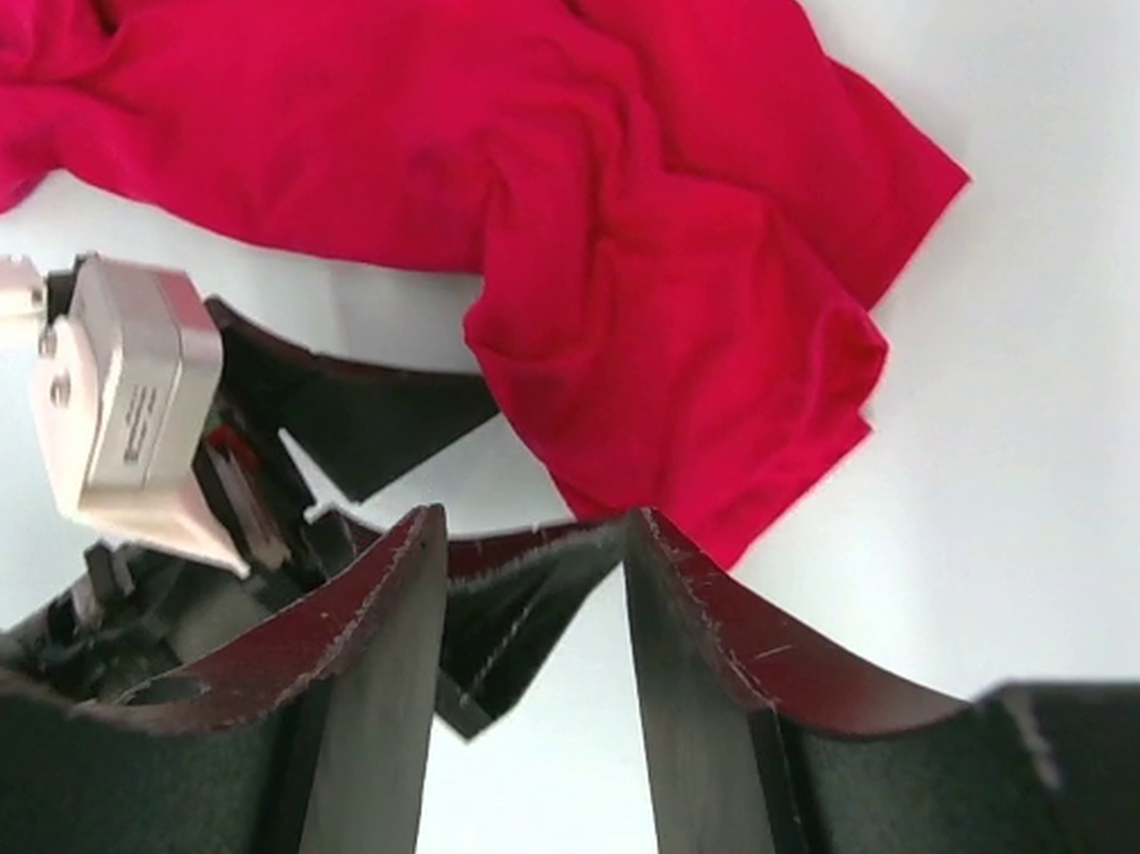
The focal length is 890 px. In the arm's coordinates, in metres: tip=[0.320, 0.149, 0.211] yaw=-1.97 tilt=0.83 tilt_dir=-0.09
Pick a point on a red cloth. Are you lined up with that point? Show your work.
Red cloth: at (517, 78)
Going straight down, the gripper lands at: (701, 417)
Offset right in the picture ~ -0.061 m
Offset up in the picture ~ 0.119 m
Picture right, in the arm's axes = (cos(yaw), sin(yaw)) = (cos(-1.97), sin(-1.97)) = (-0.389, -0.921)
Picture up, in the arm's axes = (-sin(yaw), cos(yaw)) = (0.921, -0.389)
Move = offset right * picture right + offset up * picture up = -0.061 * (-0.389, -0.921) + 0.119 * (0.921, -0.389) = (0.133, 0.010) m
Goal = tip + move = (0.320, 0.149) + (0.133, 0.010) = (0.453, 0.159) m
Length of the move = sqrt(0.133**2 + 0.010**2) = 0.133 m
Lined up (within 0.02 m)? 0.133 >= 0.02, so no
